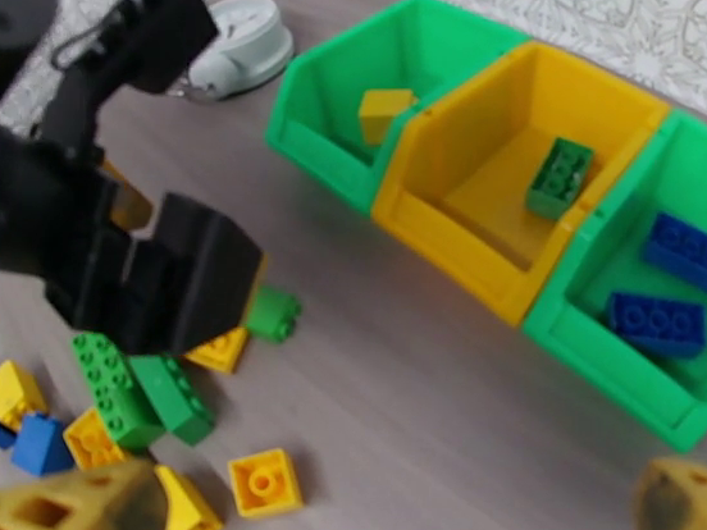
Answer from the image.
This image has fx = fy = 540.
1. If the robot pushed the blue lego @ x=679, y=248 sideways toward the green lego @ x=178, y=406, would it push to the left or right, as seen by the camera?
Left.
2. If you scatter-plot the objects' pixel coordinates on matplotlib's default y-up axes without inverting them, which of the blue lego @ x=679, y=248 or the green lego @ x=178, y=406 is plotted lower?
The blue lego.
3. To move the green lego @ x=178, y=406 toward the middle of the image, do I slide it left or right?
Right.
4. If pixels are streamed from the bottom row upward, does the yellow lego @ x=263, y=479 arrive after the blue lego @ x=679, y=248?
No.
